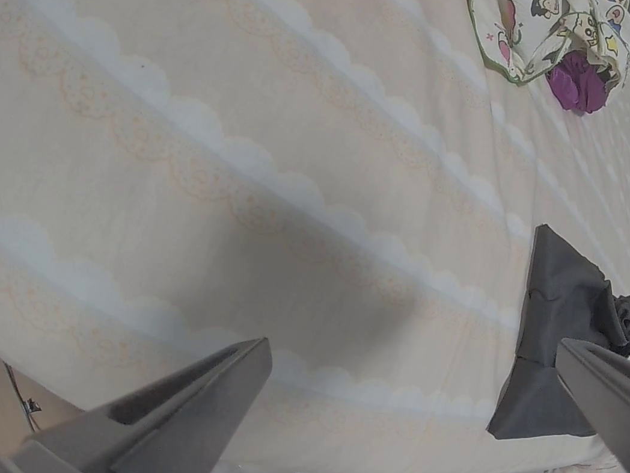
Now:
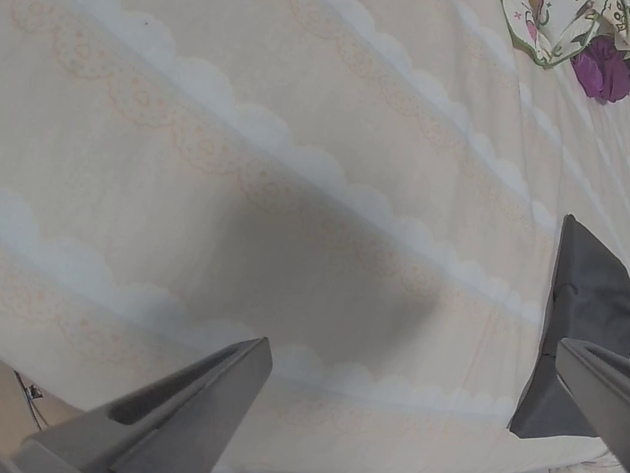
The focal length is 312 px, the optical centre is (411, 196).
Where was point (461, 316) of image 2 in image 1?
[438, 323]
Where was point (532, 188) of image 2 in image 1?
[506, 200]
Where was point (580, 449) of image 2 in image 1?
[567, 451]
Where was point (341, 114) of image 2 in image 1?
[319, 142]
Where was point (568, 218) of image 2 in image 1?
[541, 228]
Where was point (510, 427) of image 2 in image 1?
[489, 428]
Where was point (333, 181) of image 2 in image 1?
[313, 203]
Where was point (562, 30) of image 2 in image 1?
[534, 48]
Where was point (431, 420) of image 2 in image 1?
[412, 420]
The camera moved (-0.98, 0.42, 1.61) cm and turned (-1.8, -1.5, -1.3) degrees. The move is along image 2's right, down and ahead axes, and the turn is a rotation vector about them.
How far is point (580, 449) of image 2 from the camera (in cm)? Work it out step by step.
Same point in image 1: (567, 451)
Lens distortion: too large to triangulate
Depth ≈ 33.2 cm
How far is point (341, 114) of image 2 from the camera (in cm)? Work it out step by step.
Same point in image 1: (319, 142)
Lens distortion: small
Corrected for the turn = (319, 142) rotated by (1.8, 1.5, 1.3) degrees = (329, 130)
Disparity in y = 130 - 114 = 16 px
Pixels from centre = 130 - 196 = -66 px
Depth = (focal length * move down - pixels from centre * move ahead) / disparity = (312 * 0.42 - (-66) * 1.61) / 16 = (131.04 - (-106.26)) / 16 = 237.3 / 16 = 14.8 cm
